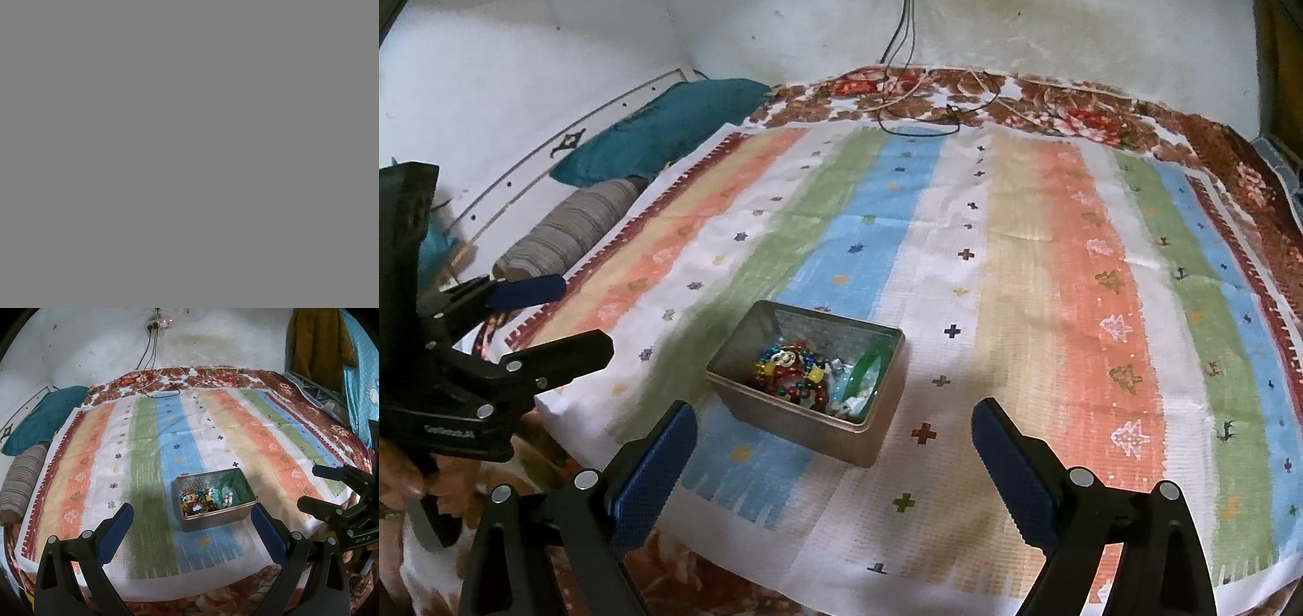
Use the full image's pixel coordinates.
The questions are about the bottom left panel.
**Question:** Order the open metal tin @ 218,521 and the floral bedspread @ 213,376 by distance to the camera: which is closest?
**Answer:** open metal tin

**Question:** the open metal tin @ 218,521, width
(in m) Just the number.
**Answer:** 0.111

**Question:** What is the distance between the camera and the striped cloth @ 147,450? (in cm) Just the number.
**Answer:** 43.0

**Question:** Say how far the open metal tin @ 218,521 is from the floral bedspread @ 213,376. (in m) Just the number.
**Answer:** 0.939

